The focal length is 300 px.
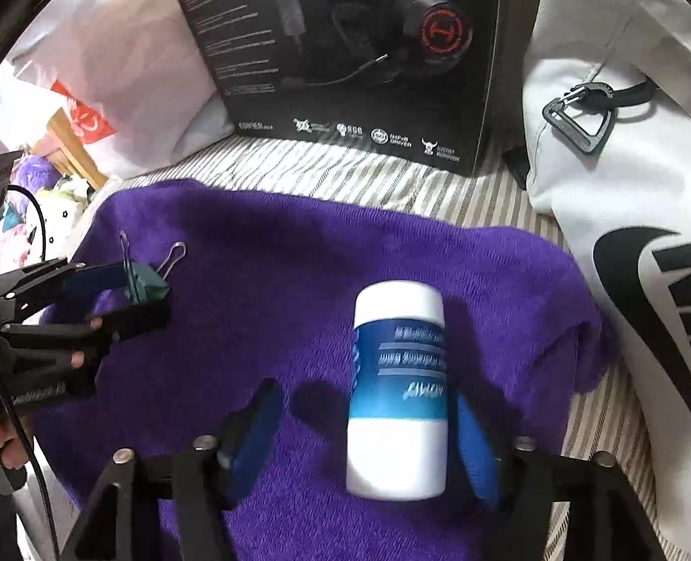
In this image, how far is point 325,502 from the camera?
0.100m

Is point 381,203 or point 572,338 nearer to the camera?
point 572,338

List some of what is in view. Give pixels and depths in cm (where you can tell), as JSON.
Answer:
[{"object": "white bag", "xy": [649, 220]}, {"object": "striped sheet", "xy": [359, 172], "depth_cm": 19.5}]

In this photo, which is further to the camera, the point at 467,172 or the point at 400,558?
the point at 467,172

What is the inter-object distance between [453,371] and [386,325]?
0.042m

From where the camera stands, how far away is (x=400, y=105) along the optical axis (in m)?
0.155

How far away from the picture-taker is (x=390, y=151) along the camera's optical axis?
0.633ft

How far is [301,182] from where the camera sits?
19.9 cm

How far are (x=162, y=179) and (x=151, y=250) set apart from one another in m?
0.109

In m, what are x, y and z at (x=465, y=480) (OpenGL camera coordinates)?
(0.049, -0.081, -0.094)

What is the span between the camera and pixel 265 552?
3.55 inches

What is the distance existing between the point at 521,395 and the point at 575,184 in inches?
3.97

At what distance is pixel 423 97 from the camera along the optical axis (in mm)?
143

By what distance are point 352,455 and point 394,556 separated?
59 millimetres

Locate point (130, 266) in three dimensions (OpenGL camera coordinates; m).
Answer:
(-0.137, 0.012, -0.154)

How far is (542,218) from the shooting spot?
0.155 metres

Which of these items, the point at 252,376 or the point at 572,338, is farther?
the point at 252,376

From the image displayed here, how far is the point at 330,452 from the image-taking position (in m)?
0.111
